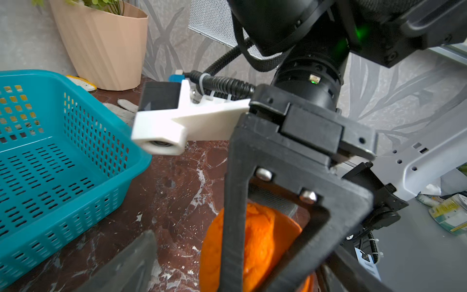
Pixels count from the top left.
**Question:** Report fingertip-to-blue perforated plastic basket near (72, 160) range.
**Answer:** About 33.4 cm.

